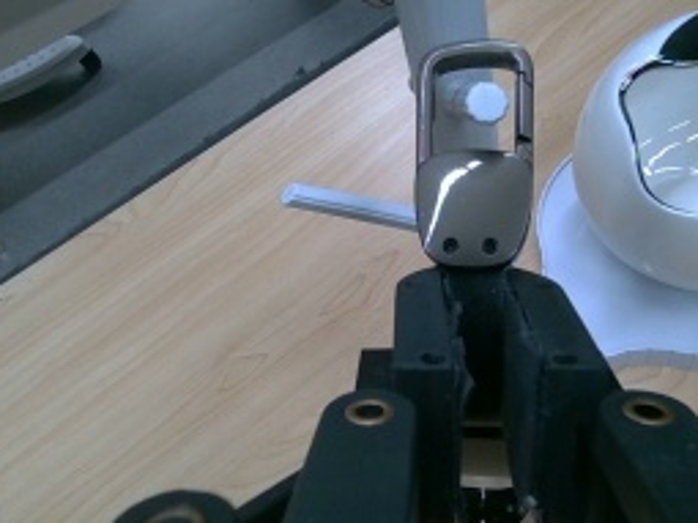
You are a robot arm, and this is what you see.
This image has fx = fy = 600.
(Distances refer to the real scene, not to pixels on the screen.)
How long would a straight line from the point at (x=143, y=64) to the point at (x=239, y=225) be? 146.5 centimeters
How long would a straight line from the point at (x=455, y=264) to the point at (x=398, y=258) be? 25.4 centimeters
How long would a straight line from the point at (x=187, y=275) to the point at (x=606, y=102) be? 26.9 centimeters
